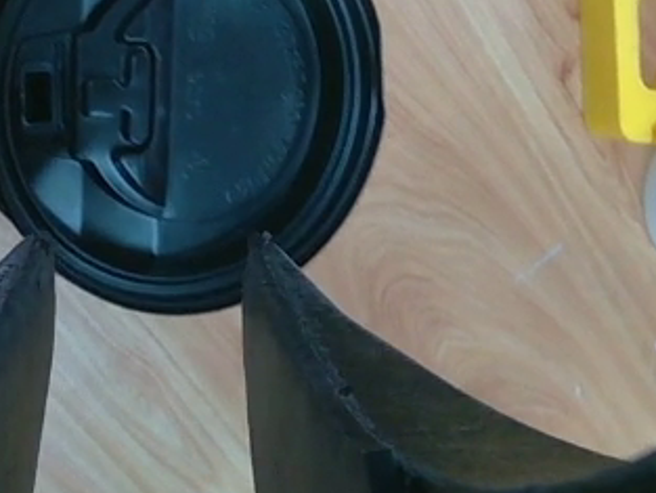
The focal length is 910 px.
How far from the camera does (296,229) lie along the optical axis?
0.215 m

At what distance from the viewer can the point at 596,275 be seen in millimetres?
347

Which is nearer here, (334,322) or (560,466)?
(560,466)

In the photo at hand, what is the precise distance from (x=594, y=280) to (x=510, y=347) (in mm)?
41

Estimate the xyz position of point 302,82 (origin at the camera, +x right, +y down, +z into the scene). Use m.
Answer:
(-0.006, -0.039, 0.215)

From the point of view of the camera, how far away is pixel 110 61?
188mm

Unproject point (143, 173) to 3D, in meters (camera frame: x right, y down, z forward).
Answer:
(-0.041, -0.016, 0.197)

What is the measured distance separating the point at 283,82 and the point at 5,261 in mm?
102

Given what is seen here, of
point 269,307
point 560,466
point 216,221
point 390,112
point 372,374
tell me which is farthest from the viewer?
point 390,112

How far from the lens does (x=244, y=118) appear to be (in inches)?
8.25

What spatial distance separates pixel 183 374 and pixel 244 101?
9.6 cm

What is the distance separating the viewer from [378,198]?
29.2 centimetres

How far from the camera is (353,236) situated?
0.290 m

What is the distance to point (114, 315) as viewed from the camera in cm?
25.4

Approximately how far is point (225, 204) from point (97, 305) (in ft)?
0.207

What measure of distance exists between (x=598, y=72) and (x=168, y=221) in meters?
0.177

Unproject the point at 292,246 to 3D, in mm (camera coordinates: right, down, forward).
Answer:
(-9, 0, 215)

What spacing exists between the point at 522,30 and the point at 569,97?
3.1 cm

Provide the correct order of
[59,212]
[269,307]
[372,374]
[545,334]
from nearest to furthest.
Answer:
[372,374], [269,307], [59,212], [545,334]

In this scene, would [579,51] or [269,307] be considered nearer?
[269,307]

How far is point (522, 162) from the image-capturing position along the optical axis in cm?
31.9

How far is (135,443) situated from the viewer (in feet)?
0.874

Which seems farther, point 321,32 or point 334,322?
point 321,32
